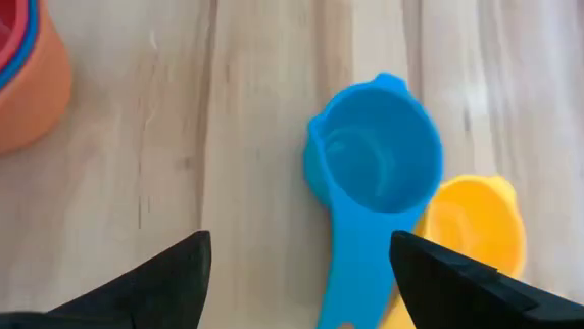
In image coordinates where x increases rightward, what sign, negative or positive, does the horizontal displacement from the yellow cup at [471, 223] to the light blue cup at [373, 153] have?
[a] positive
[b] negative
b
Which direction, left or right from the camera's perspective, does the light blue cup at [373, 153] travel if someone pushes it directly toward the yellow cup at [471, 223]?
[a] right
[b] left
a
